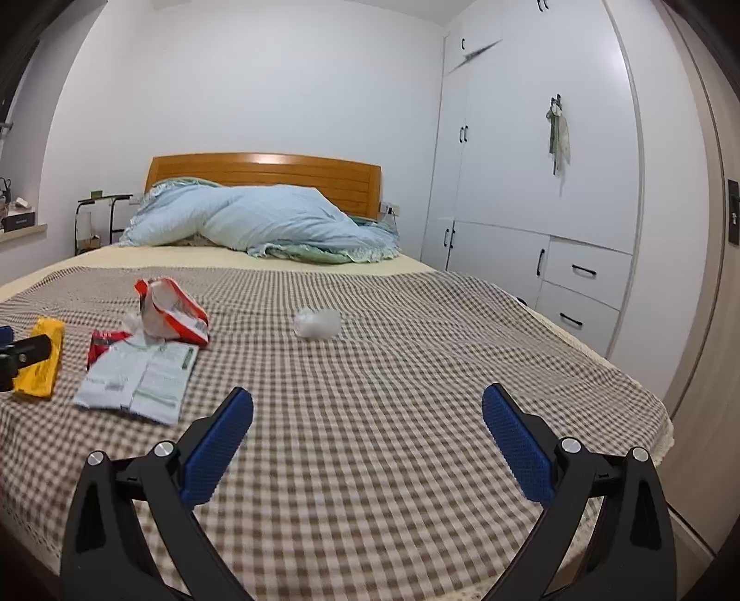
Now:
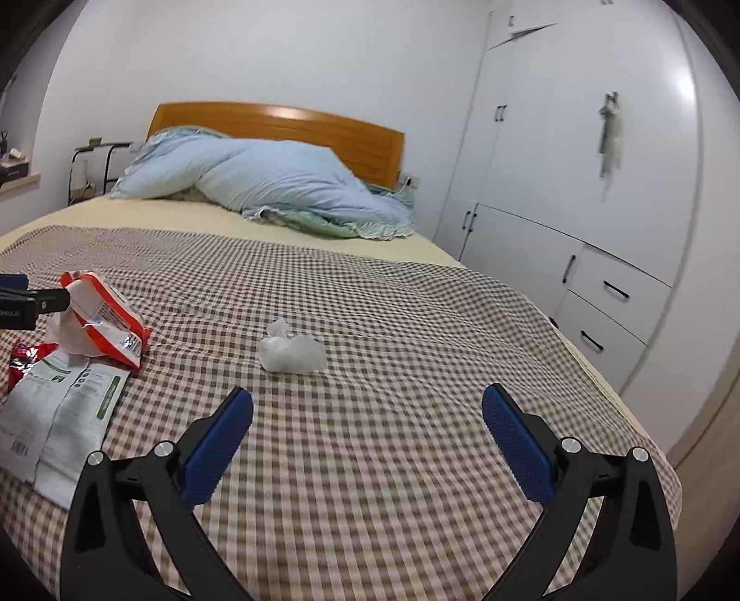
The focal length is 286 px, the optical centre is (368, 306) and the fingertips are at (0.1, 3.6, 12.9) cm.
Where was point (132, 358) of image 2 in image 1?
[202, 335]
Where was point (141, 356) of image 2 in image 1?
[207, 336]
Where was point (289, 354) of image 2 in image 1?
[317, 323]
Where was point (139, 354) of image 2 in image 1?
[207, 334]
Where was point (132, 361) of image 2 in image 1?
[203, 337]
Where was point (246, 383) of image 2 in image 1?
[288, 354]
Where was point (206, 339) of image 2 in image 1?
[252, 327]
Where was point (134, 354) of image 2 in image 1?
[203, 333]
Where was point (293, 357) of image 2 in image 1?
[320, 325]
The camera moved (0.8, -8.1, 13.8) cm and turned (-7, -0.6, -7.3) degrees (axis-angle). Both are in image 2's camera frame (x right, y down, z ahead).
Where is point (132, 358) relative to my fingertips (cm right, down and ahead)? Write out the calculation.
Same point in image 1: (202, 335)
Lens distortion: too large to triangulate
Depth by eye: about 20.6 cm
Right of the camera: about -23.2 cm
Down from the camera: about 5.1 cm
Offset = (right, down, depth) - fingertips = (-23.2, 5.1, 20.6) - (0.1, 3.6, 12.9) = (-23.3, 1.5, 7.7) cm
Between the fingers? no
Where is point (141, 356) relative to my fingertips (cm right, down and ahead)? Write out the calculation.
Same point in image 1: (207, 336)
Lens distortion: too large to triangulate
Depth by eye: about 23.3 cm
Right of the camera: about -24.6 cm
Down from the camera: about 5.4 cm
Offset = (right, down, depth) - fingertips = (-24.6, 5.4, 23.3) - (0.1, 3.6, 12.9) = (-24.7, 1.8, 10.4) cm
Between the fingers? no
